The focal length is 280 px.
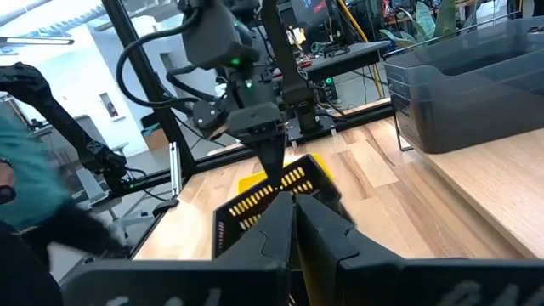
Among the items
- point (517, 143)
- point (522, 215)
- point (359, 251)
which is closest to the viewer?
point (359, 251)

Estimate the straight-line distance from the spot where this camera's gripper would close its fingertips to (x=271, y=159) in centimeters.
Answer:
23.5

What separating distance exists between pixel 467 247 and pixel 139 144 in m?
4.814

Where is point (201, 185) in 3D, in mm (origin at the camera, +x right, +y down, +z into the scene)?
(-182, 82, 717)

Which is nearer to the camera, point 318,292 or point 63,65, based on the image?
point 318,292

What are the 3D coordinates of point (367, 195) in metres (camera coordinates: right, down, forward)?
(0.152, 0.065, 0.432)

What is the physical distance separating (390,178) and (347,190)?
0.241 feet

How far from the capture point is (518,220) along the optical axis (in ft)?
0.818

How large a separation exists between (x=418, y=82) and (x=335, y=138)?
33.6cm

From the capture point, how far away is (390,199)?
16.02 inches

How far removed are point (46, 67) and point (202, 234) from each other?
16.493 feet

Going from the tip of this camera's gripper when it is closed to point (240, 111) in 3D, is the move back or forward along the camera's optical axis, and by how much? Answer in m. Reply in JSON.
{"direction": "forward", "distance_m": 0.193}

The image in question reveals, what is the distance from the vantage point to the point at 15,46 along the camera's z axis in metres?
3.959

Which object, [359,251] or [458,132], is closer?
[359,251]

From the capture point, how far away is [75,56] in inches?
163.01

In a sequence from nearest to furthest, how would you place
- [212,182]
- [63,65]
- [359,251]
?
[359,251] → [212,182] → [63,65]

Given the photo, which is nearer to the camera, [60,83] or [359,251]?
[359,251]

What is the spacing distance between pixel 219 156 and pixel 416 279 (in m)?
0.813

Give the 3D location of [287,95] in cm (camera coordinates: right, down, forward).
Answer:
(4.2, -14.6, 68.6)

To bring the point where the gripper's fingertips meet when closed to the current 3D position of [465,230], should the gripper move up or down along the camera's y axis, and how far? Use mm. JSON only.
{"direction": "down", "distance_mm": 70}

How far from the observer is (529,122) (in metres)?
0.361

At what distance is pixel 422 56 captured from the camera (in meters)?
0.482

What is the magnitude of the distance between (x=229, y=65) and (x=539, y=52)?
36.1 cm

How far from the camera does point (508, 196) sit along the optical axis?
0.279 meters

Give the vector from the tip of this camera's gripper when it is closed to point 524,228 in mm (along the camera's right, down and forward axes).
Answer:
(214, 47, 131)

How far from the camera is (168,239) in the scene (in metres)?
0.526

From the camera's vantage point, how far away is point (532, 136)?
35.8 cm
